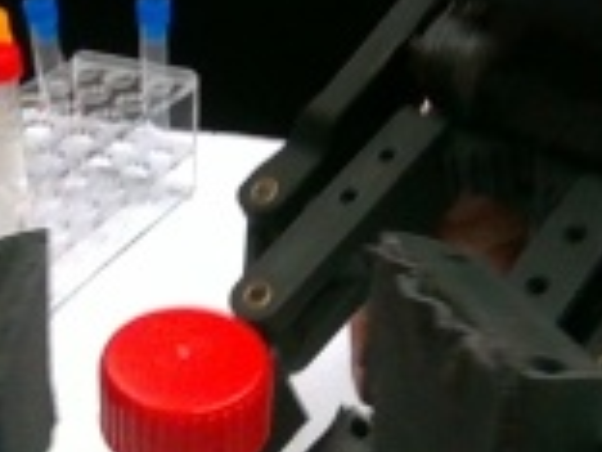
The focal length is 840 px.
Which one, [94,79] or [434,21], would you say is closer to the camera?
[434,21]

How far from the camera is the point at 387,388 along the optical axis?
0.093 m

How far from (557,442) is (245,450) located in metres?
0.040

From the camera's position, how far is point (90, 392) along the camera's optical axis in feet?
1.100

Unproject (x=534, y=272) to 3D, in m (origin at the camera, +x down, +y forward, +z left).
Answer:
(0.007, 0.135, -0.034)

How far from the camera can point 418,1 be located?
0.174m

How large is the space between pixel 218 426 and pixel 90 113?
347 millimetres

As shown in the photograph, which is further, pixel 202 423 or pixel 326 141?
pixel 326 141

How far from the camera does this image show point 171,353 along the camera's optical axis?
0.104 meters

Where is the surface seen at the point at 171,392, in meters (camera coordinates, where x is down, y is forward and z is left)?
(0.020, 0.098, 0.015)

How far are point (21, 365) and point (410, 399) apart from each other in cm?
4.0

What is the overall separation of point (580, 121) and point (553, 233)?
0.067 ft

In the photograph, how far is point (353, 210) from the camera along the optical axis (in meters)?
0.154

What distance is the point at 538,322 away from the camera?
0.269 ft

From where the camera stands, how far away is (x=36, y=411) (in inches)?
3.43

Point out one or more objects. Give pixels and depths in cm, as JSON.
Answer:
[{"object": "red cap", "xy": [187, 388], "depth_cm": 9.9}]

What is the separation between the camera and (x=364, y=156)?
160mm

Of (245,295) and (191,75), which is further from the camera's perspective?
(191,75)
